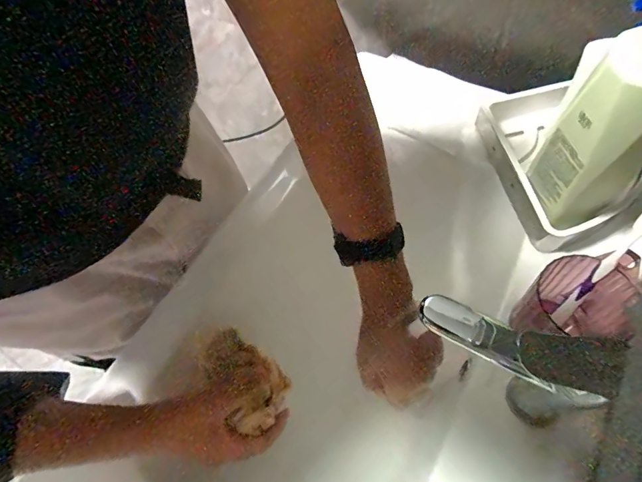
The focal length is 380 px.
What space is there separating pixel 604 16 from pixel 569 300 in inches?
11.75

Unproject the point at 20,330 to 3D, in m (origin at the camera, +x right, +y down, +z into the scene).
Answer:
(-0.325, 0.097, 0.431)

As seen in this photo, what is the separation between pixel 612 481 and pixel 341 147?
1.225 ft

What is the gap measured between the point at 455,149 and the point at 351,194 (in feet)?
0.798

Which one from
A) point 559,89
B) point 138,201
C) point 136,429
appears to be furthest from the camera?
point 559,89

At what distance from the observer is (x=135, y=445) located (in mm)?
355

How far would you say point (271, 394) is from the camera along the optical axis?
42.6 centimetres

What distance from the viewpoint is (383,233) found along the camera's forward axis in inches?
14.98

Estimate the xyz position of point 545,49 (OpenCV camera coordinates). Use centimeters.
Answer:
(28.8, -24.6, 47.4)

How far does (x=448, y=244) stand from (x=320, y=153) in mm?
305

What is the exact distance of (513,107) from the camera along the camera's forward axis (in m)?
0.553

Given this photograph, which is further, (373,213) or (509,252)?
(509,252)

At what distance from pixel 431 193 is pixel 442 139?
8.0 cm

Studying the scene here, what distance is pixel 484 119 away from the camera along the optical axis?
1.719ft

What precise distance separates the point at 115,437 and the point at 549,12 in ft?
2.146

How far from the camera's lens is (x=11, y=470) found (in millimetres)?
301

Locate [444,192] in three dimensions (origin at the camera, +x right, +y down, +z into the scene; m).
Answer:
(0.187, -0.073, 0.567)

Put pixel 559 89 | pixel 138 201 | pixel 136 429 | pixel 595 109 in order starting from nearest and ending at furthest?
1. pixel 595 109
2. pixel 136 429
3. pixel 138 201
4. pixel 559 89

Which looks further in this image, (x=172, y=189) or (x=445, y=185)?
(x=445, y=185)

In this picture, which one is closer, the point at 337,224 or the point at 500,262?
the point at 337,224

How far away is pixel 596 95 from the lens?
12.25 inches

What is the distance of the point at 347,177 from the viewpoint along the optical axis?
0.372 meters

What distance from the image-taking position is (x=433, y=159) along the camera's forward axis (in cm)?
55.9
